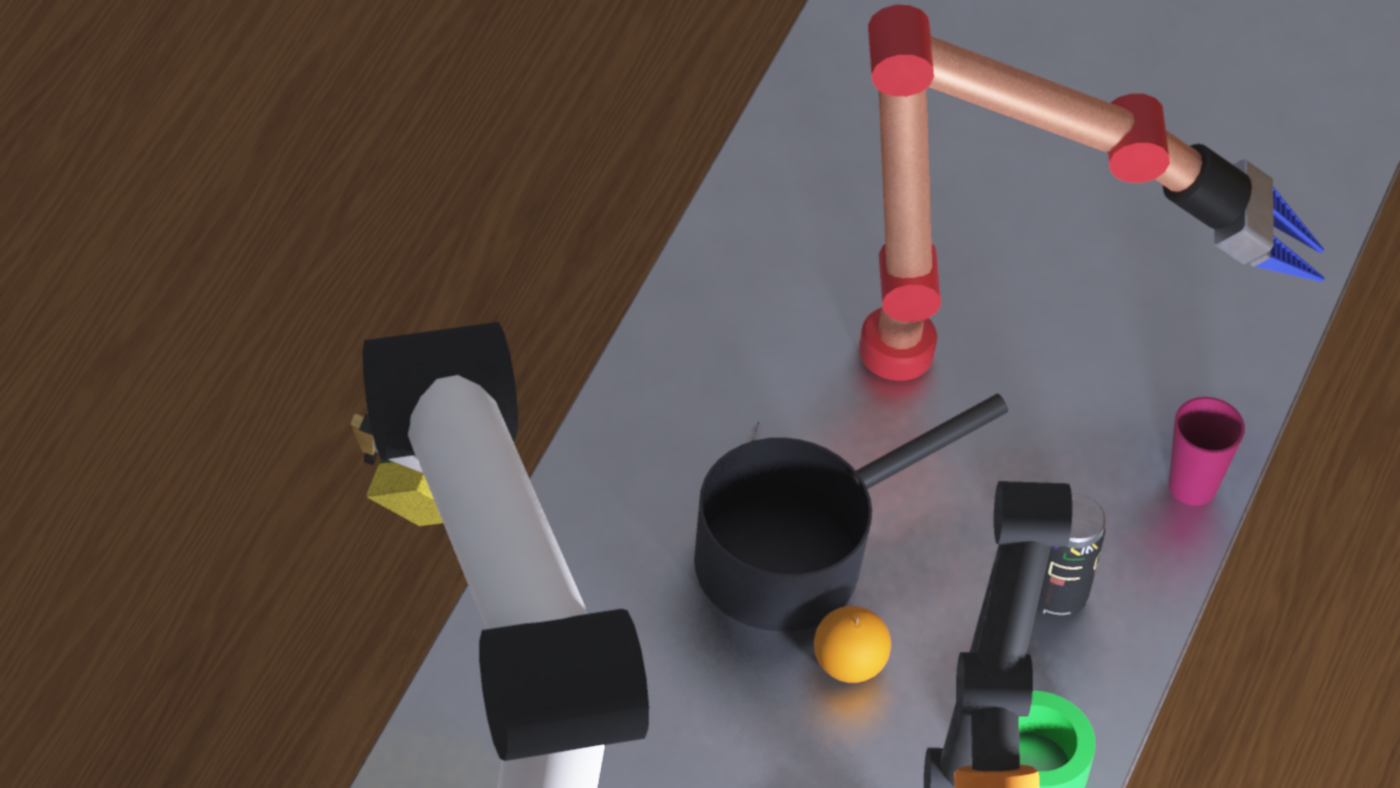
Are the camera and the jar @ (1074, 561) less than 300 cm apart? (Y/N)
N
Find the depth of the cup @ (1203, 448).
449 cm
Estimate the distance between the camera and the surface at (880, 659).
428 cm
